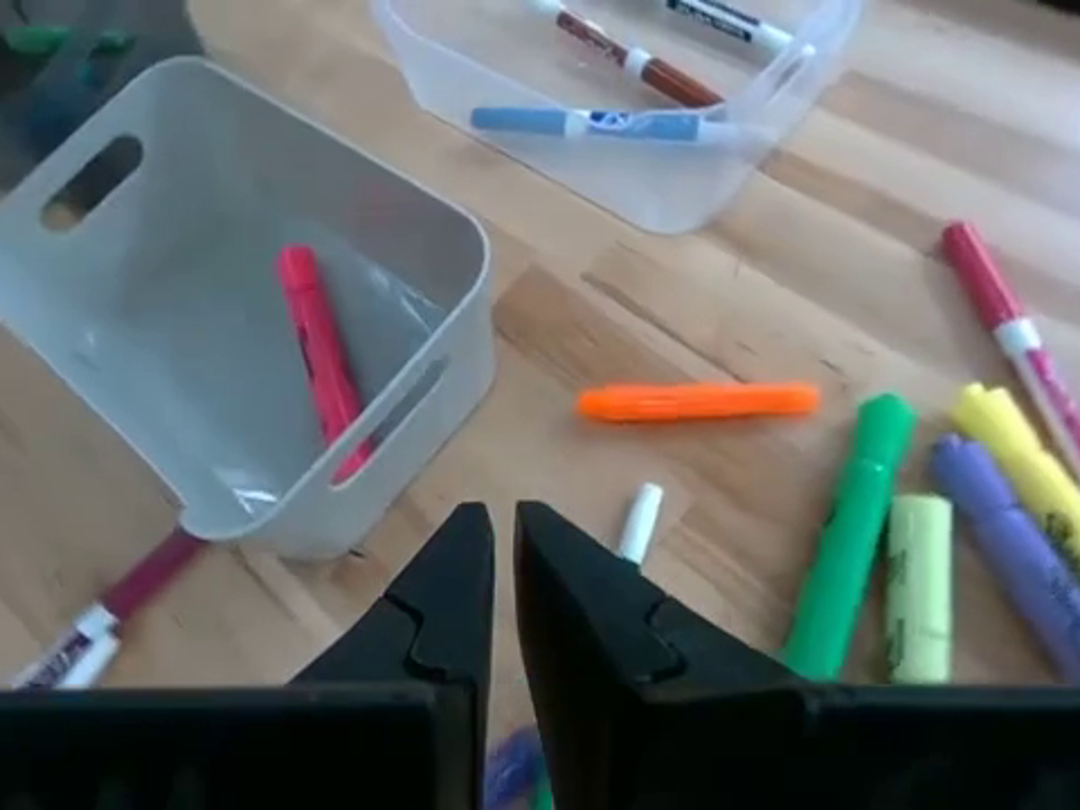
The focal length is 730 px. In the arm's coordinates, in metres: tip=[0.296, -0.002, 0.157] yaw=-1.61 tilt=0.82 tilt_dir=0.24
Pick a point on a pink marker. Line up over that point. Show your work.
Pink marker: at (997, 304)
Spot straight below the gripper: (607, 648)
Gap right in the picture ≈ 0.153 m
Gap up in the picture ≈ 0.118 m
Picture right, in the arm's axes = (cos(yaw), sin(yaw)) = (cos(-1.61), sin(-1.61)) = (-0.039, -0.999)
Picture up, in the arm's axes = (-sin(yaw), cos(yaw)) = (0.999, -0.039)
Move = gap right × picture right + gap up × picture up = 0.153 × (-0.039, -0.999) + 0.118 × (0.999, -0.039) = (0.112, -0.157) m
New position = tip + move = (0.296, -0.002) + (0.112, -0.157) = (0.408, -0.159) m
Distance to move = √(0.112² + (-0.157)²) = 0.193 m
Lined up already (within 0.02 m)? 0.193 ≥ 0.02, so no
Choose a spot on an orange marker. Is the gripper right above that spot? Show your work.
Orange marker: at (707, 401)
Spot straight below the gripper: (607, 648)
Gap right in the picture ≈ 0.046 m
Gap up in the picture ≈ 0.088 m
Picture right, in the arm's axes = (cos(yaw), sin(yaw)) = (cos(-1.61), sin(-1.61)) = (-0.039, -0.999)
Picture up, in the arm's axes = (-sin(yaw), cos(yaw)) = (0.999, -0.039)
Move = gap right × picture right + gap up × picture up = 0.046 × (-0.039, -0.999) + 0.088 × (0.999, -0.039) = (0.086, -0.049) m
New position = tip + move = (0.296, -0.002) + (0.086, -0.049) = (0.382, -0.051) m
Distance to move = √(0.086² + (-0.049)²) = 0.099 m
Lined up (within 0.02 m)? 0.099 ≥ 0.02, so no
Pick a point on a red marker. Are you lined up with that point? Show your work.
Red marker: at (322, 349)
Spot straight below the gripper: (607, 648)
Gap right in the picture ≈ -0.108 m
Gap up in the picture ≈ 0.122 m
Picture right, in the arm's axes = (cos(yaw), sin(yaw)) = (cos(-1.61), sin(-1.61)) = (-0.039, -0.999)
Picture up, in the arm's axes = (-sin(yaw), cos(yaw)) = (0.999, -0.039)
Move = gap right × picture right + gap up × picture up = -0.108 × (-0.039, -0.999) + 0.122 × (0.999, -0.039) = (0.126, 0.103) m
New position = tip + move = (0.296, -0.002) + (0.126, 0.103) = (0.422, 0.101) m
Distance to move = √(0.126² + 0.103²) = 0.163 m
Lined up (within 0.02 m)? 0.163 ≥ 0.02, so no
